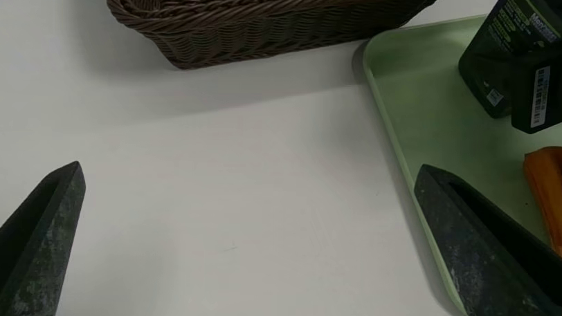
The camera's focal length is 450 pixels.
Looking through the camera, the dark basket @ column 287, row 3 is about thirteen inches away.
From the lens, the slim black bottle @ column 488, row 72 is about fifteen inches away.
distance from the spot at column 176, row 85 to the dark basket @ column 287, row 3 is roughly five inches
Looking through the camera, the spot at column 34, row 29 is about seventeen inches away.
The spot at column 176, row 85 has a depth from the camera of sixteen inches.
